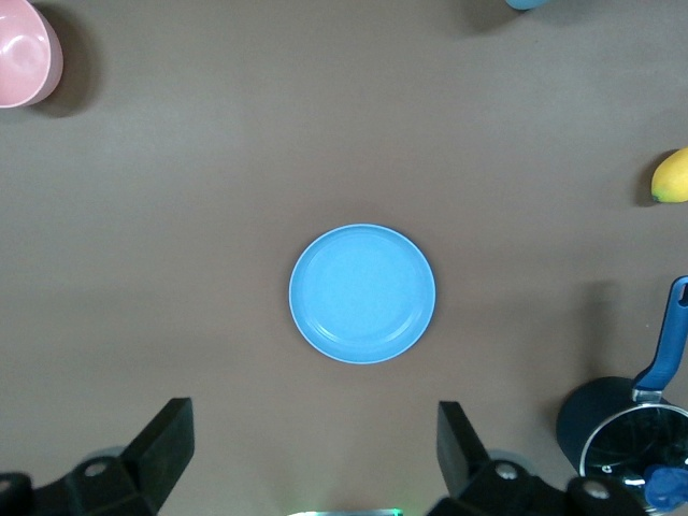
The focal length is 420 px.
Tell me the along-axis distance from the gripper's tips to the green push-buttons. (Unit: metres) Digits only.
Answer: no green push-buttons in view
